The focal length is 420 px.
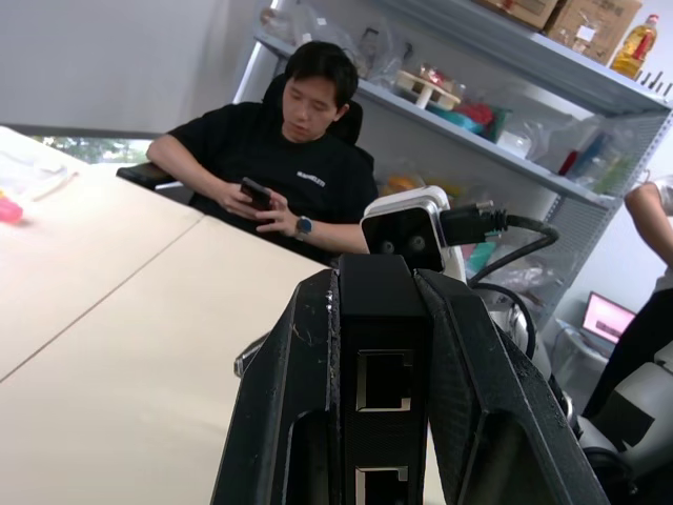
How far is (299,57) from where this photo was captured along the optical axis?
1.043 meters

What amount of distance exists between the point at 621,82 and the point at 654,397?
138.9 cm

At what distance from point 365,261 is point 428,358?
0.098 feet

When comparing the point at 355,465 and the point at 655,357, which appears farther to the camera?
the point at 655,357

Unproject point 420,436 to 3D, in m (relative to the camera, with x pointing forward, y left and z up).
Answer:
(0.081, -0.016, -0.035)

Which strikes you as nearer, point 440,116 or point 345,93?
point 345,93

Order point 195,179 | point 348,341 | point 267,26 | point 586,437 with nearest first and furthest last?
point 348,341, point 586,437, point 195,179, point 267,26

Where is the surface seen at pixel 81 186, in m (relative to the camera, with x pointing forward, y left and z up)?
(0.580, 0.359, 0.096)

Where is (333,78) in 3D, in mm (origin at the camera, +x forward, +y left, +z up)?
(1043, 7, 445)

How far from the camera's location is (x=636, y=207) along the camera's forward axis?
893 millimetres

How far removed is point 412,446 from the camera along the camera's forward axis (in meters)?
0.082

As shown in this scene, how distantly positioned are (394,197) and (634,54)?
1.634m

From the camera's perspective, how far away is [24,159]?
0.543 m

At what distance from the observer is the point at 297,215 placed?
111.1 cm

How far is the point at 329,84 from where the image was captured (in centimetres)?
104.7

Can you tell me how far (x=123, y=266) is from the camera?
0.461m

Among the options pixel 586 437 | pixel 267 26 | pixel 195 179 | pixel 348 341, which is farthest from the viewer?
pixel 267 26

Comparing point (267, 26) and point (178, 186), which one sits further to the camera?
point (267, 26)

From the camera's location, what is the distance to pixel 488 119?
1544 millimetres

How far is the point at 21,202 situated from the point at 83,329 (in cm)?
22.0

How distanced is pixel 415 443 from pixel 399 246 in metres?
0.156

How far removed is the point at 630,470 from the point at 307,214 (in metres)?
0.898

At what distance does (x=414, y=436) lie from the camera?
0.265 ft
